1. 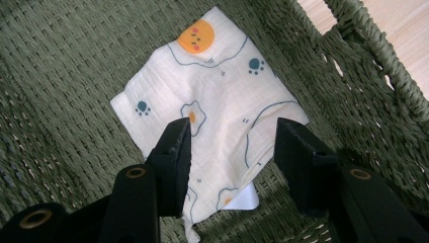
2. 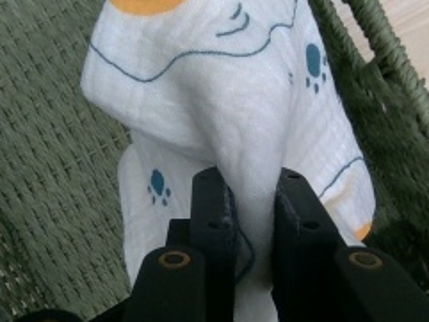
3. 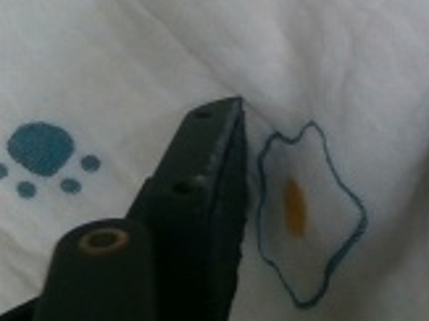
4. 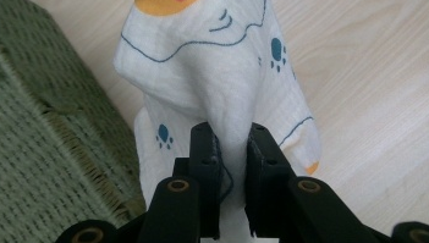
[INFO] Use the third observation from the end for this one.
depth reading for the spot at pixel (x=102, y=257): 280 millimetres
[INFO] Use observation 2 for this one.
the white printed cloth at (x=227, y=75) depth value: 92 millimetres
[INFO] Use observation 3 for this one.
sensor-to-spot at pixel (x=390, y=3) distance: 84 millimetres
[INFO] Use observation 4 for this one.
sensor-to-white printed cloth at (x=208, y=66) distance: 92 millimetres
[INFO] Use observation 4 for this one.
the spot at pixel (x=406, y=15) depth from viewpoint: 266 millimetres
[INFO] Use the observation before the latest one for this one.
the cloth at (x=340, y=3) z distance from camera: 86 millimetres
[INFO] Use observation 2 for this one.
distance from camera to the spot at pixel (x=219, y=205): 86 millimetres
